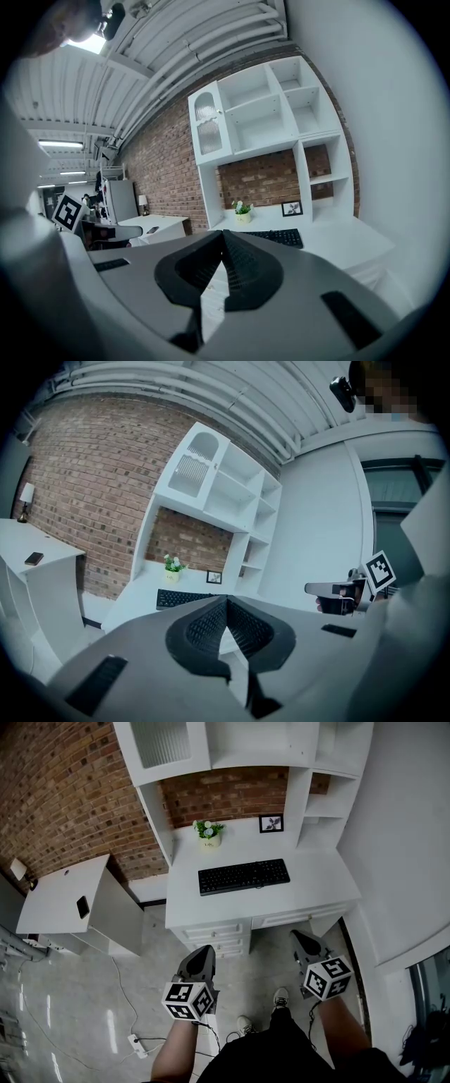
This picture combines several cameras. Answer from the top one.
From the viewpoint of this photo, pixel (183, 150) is 126.0 cm away.
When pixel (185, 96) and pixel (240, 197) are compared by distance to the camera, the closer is pixel (240, 197).
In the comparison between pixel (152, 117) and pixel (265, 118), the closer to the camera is pixel (265, 118).
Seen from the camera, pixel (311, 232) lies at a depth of 45.0 cm.
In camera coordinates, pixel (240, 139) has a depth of 88.7 cm.
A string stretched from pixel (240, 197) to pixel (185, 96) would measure 153.3 cm.
